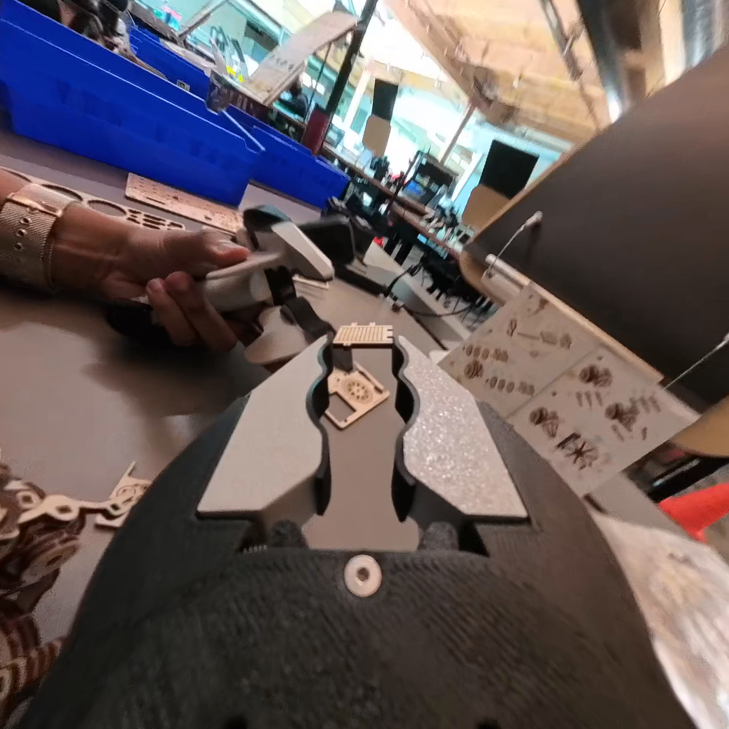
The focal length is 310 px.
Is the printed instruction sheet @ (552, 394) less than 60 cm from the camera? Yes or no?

Yes.

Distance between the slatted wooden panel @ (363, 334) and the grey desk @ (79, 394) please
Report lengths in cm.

~16.9 cm

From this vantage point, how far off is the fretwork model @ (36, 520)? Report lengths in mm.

91 mm or so.

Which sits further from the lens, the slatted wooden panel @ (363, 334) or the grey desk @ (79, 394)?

The grey desk, it's more distant.

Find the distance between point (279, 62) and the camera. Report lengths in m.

1.025 m or so.

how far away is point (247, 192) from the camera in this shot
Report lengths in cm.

I'd say 63.1 cm.

